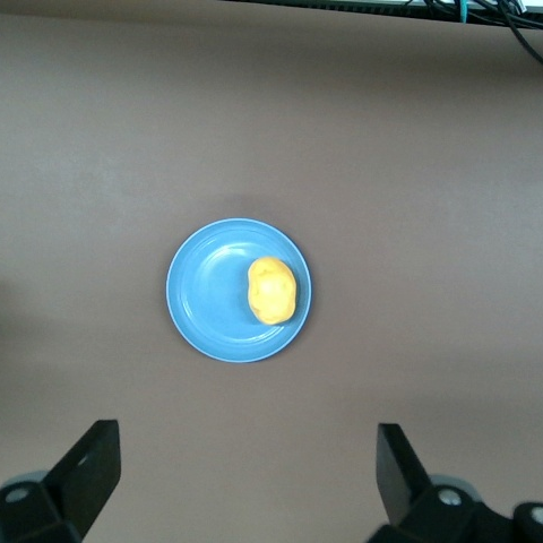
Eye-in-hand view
Along whichever side is longest, how long is the potato?
[a] 9.1 centimetres [b] 13.8 centimetres

a

I need the width of the potato.
[a] 3.4 centimetres [b] 1.9 centimetres [c] 6.1 centimetres [d] 11.0 centimetres

c

Can the hand, opened 50 centimetres, get around the plate?
[a] Yes [b] No

a

